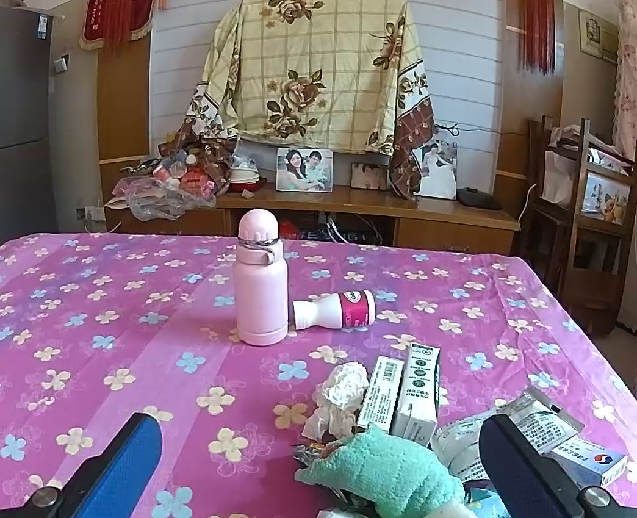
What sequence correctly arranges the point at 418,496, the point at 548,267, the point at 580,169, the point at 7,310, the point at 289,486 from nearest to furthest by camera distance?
the point at 418,496 < the point at 289,486 < the point at 7,310 < the point at 580,169 < the point at 548,267

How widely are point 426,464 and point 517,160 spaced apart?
6.008ft

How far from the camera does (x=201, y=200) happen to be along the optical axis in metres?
1.428

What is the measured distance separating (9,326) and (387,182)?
5.311 ft

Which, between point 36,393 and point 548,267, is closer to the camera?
point 36,393

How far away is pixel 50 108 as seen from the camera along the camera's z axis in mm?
1705

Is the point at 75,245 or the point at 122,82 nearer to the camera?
the point at 75,245

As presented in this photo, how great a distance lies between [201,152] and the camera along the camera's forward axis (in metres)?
1.557

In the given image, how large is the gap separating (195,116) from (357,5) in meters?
0.868

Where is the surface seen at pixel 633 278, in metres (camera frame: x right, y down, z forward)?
(1.452, 0.028, 1.277)

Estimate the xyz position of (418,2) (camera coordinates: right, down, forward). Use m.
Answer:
(0.471, -1.264, 1.459)

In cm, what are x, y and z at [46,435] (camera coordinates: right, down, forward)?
(-28.8, 17.3, 28.2)

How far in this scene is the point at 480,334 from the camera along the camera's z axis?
1.682 feet

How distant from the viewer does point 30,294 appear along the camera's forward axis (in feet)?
1.898

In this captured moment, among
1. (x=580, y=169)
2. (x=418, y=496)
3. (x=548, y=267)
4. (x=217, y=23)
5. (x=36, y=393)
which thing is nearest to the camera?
(x=418, y=496)

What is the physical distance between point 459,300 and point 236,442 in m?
0.456

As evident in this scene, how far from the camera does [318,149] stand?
1655 mm

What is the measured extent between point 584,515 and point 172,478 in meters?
0.314

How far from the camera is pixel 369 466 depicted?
0.215 metres

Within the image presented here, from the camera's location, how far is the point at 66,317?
509 millimetres

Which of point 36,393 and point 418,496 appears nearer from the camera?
point 418,496

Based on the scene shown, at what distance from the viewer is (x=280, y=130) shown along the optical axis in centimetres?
164.0

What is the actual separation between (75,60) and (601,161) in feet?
8.801
